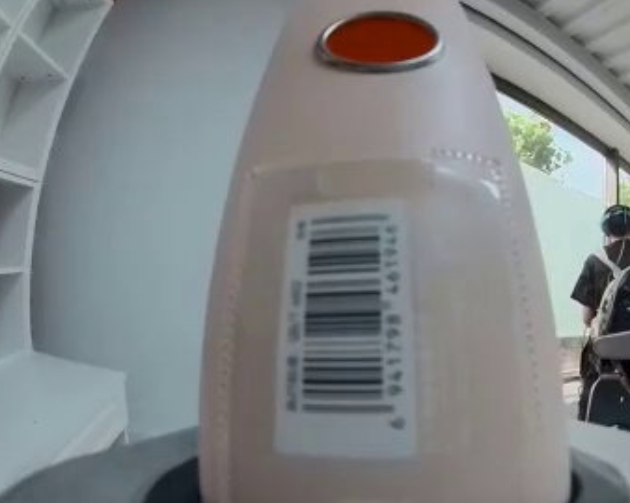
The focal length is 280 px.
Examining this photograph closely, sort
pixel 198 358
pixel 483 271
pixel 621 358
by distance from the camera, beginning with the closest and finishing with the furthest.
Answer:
pixel 483 271, pixel 621 358, pixel 198 358

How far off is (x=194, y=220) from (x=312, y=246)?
1103 mm

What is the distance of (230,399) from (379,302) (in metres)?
0.045

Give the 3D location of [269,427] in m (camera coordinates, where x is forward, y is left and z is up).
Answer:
(0.060, 0.012, -0.041)

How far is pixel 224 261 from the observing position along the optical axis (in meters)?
0.081

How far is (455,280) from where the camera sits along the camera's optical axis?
60mm

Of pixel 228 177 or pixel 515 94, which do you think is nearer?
pixel 228 177

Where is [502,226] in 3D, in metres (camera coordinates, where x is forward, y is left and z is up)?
(0.063, -0.049, 0.008)

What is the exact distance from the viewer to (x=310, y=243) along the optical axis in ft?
0.239

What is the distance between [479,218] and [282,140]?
0.214 ft

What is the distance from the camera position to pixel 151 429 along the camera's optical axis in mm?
1032

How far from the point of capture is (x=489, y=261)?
6.0cm

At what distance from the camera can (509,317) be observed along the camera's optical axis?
0.181ft

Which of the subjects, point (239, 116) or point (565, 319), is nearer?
point (239, 116)

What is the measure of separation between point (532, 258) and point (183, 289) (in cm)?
115.4

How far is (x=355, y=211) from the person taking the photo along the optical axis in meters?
0.072

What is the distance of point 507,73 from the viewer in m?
1.473

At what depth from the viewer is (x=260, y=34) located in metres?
1.102

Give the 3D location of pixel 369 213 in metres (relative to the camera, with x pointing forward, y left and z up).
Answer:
(0.071, -0.014, 0.010)

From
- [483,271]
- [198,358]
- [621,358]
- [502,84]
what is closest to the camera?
[483,271]

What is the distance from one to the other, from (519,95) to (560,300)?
63.65 inches

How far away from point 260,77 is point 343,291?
1286 mm

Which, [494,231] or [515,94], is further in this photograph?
[515,94]
